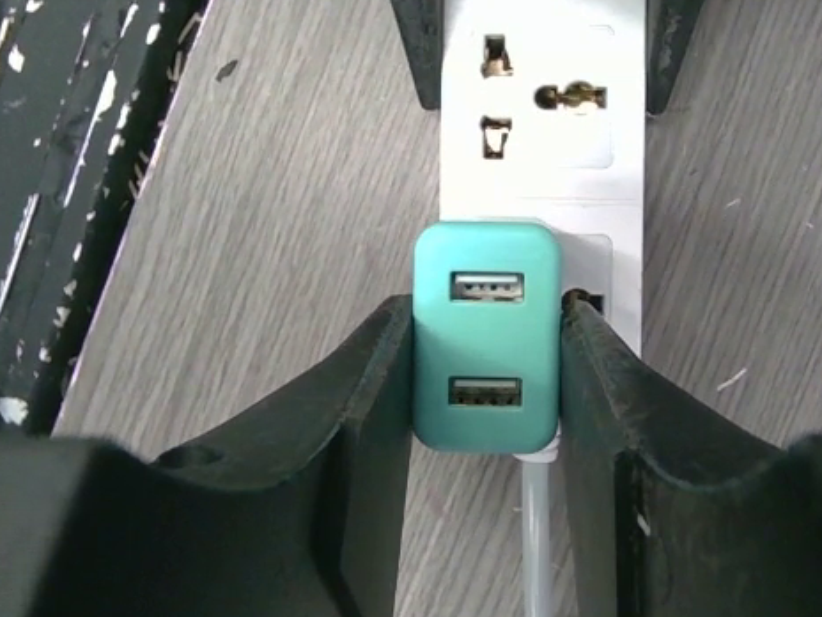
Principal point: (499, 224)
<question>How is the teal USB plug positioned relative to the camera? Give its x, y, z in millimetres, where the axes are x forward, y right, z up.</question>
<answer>130, -2, -16</answer>
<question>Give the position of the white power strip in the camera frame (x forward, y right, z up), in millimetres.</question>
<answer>182, 11, 52</answer>
